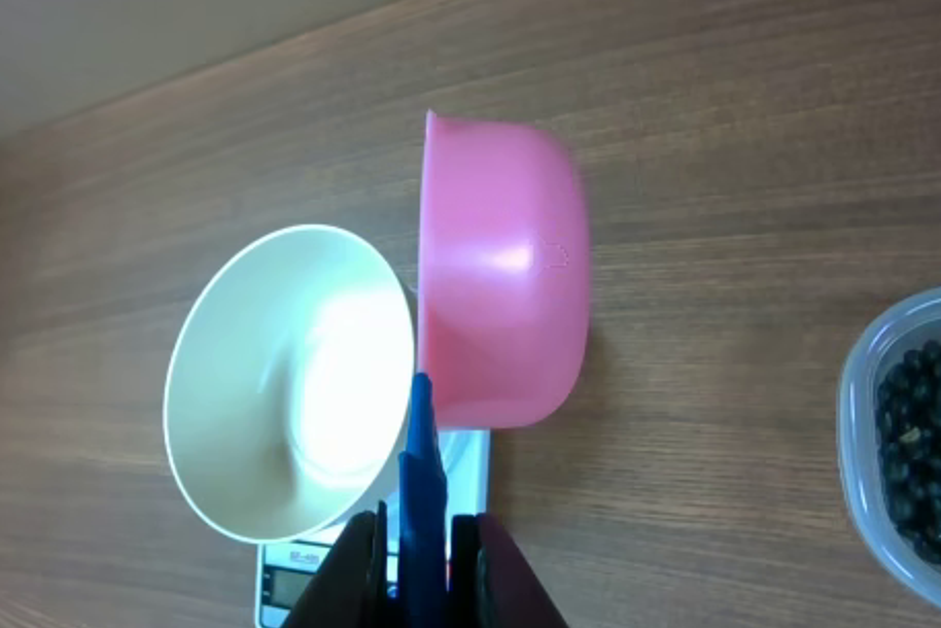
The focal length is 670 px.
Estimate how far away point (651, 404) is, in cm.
35.0
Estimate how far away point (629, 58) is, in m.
0.416
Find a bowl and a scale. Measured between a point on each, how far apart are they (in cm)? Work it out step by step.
Bowl: at (293, 357), depth ~ 42.5 cm
Scale: at (287, 559), depth ~ 40.9 cm
Gap across the image ~ 12.3 cm
Depth gap = 42.5 - 40.9 = 1.6 cm
Distance = sqrt(gap across the image**2 + depth gap**2) = sqrt(12.3**2 + 1.6**2) = 12.4 cm
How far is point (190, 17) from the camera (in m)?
0.584
